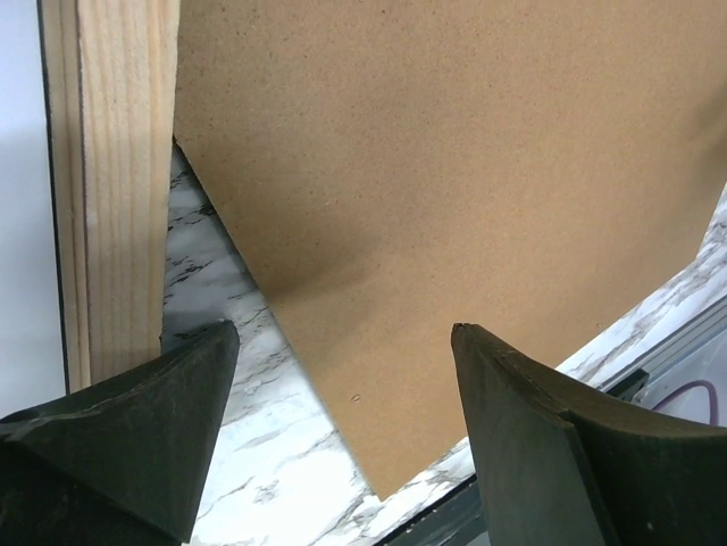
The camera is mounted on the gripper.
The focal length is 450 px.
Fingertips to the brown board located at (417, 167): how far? 0.062 metres
